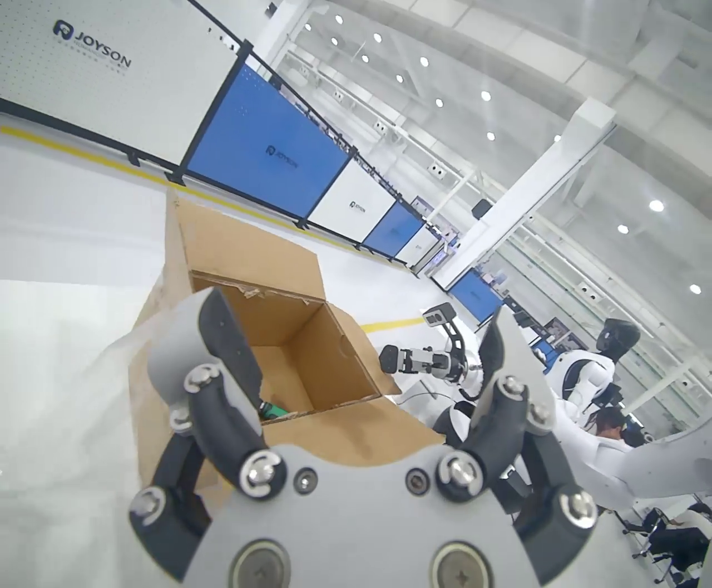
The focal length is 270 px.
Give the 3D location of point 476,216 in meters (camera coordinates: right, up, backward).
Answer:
(2.956, 2.001, -6.868)

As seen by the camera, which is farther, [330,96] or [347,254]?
[330,96]

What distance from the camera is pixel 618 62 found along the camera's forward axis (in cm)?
434.8

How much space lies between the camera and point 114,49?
4.347 ft

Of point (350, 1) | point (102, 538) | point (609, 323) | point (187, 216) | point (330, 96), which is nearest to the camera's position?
point (102, 538)

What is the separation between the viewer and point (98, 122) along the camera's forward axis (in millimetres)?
1519

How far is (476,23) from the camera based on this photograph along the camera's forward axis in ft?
16.99

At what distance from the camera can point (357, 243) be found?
166.55 inches

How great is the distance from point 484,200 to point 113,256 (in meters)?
7.22

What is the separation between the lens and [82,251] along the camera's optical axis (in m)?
1.11

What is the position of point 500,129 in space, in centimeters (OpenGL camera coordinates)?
(353.2, 419.9, -660.9)

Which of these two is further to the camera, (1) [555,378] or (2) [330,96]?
(2) [330,96]

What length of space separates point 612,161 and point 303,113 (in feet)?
22.67

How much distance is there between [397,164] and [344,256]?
532.8 cm

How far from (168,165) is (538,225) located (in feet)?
27.21

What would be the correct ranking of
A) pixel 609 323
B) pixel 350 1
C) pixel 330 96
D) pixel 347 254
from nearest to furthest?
1. pixel 609 323
2. pixel 347 254
3. pixel 350 1
4. pixel 330 96

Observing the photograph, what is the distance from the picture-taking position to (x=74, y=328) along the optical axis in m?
0.35

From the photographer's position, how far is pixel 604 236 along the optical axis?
258.68 inches

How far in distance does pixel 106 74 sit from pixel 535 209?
7496mm

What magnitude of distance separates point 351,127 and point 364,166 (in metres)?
5.50

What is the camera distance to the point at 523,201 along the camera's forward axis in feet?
19.97

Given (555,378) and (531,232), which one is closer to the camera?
(555,378)

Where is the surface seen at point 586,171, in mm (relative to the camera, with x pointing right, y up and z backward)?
(5454, 2973, -6161)
